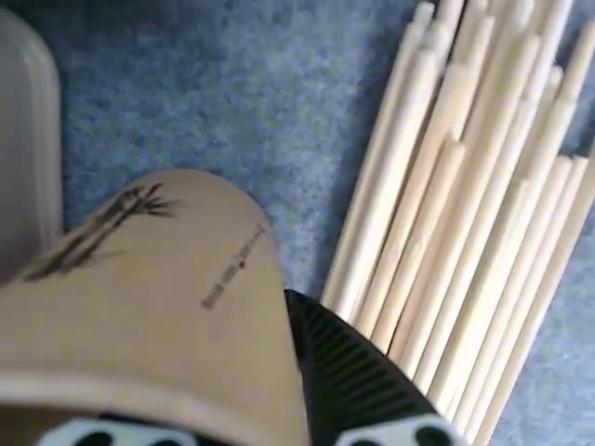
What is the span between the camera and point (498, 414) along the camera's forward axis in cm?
15.7

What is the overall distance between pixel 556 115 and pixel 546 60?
16 mm

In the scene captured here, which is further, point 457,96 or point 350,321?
point 350,321

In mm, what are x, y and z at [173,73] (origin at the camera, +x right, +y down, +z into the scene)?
(-36, -40, 112)

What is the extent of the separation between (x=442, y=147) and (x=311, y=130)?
3.6cm

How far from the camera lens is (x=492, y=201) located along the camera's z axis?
118 millimetres

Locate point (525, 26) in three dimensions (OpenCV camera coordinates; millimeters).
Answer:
(55, -49, 105)

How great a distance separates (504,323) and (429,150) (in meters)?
0.07

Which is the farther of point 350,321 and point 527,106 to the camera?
point 350,321

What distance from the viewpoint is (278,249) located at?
13.1 centimetres

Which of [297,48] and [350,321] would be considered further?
[350,321]

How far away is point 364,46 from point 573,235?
0.283ft

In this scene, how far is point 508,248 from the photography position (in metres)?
0.12

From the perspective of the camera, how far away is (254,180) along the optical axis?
123mm

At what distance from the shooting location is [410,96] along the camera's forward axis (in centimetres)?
10.8

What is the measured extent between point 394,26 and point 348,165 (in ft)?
0.13

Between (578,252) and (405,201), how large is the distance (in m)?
0.07

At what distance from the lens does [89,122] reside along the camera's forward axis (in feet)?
0.38

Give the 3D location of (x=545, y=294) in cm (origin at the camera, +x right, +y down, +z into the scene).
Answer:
(7.8, 2.3, 13.8)

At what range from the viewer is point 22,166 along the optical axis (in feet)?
0.39

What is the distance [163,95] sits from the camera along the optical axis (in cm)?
11.4
